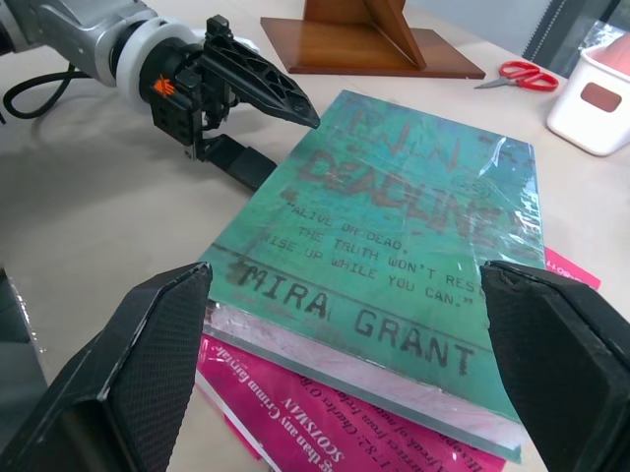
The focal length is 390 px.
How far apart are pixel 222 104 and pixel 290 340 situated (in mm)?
166

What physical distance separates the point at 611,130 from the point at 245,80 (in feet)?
1.239

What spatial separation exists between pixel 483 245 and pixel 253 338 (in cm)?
12.7

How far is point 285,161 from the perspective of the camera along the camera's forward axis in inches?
9.24

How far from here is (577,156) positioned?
410 mm

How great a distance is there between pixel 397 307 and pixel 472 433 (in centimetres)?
6.0

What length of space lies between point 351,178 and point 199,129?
10.5cm

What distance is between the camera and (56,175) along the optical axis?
269 mm

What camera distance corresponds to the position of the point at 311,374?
17.2 centimetres

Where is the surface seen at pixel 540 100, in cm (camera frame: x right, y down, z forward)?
(30.8, -18.2, 50.5)

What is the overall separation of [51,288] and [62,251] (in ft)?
0.089

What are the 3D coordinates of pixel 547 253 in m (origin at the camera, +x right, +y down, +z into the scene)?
(0.159, 0.011, 0.254)

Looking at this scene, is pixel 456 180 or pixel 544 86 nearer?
pixel 456 180

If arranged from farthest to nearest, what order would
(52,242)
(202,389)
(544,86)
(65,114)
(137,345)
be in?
(544,86), (65,114), (52,242), (202,389), (137,345)

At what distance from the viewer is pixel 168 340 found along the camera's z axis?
0.073 meters

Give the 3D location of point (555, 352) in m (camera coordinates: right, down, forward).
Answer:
(0.043, 0.020, 0.067)

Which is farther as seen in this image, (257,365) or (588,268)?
(588,268)

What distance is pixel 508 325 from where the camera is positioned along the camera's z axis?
0.084 meters

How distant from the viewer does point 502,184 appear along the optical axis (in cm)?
24.2

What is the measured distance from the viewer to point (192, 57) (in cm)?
23.0

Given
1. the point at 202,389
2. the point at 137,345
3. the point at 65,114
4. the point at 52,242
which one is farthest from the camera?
the point at 65,114

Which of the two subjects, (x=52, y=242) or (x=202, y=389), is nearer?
(x=202, y=389)

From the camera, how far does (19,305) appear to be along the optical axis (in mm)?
202
